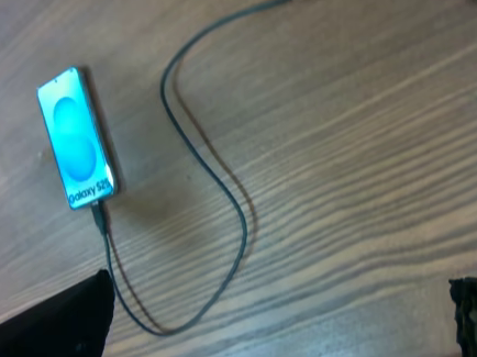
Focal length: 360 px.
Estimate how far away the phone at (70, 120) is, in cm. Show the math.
Actual size ≈ 14.4 cm
Opposite edges: (57, 76), (94, 201)
Size in pixels = sqrt((94 - 57)^2 + (201 - 76)^2) = 130 px
Distance from the camera = focal length * actual size / size in pixels = 360 * 14.4 / 130 = 39.9 cm
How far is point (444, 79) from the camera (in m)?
0.270
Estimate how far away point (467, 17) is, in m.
0.263
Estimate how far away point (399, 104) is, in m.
0.281
